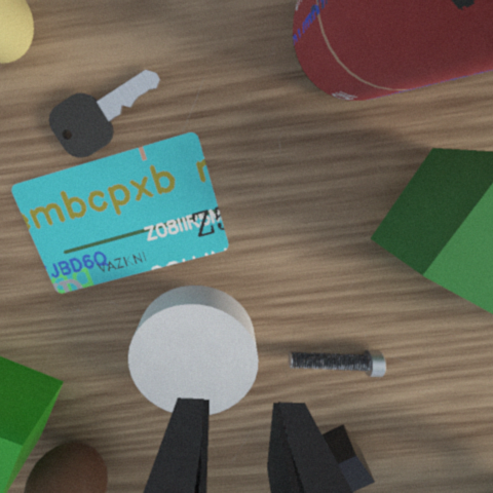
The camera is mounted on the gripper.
**For alignment with the card located at (123, 214), how should the TCP move sideways and vertically in the tool frame? Tell me briefly.**
Shift it 4.9 centimeters left and 5.4 centimeters up.

**For alignment with the ball located at (69, 470), how should the TCP move sideways and vertically in the tool frame? Tell me briefly.**
Shift it 7.7 centimeters left and 6.6 centimeters down.

**For alignment with the key located at (96, 115), how should the TCP move sideways and vertically in the tool frame? Tell me briefly.**
Shift it 5.6 centimeters left and 9.6 centimeters up.

**For alignment with the block located at (348, 457), how should the TCP move sideways and vertically in the tool frame? Tell me briefly.**
Shift it 5.8 centimeters right and 6.4 centimeters down.

**For alignment with the spot at pixel (435, 245), how should the TCP move sideways and vertically in the tool frame? Tell me briefly.**
Shift it 6.7 centimeters right and 5.1 centimeters up.

**Figure out whether the cylinder located at (194, 349) lies left or right of the hand. Tell me briefly.**
The cylinder located at (194, 349)? left.

**How far do I need to slide sideways to line up with the bolt located at (341, 362)? Tell me briefly.**
Estimate: 5.3 centimeters right.

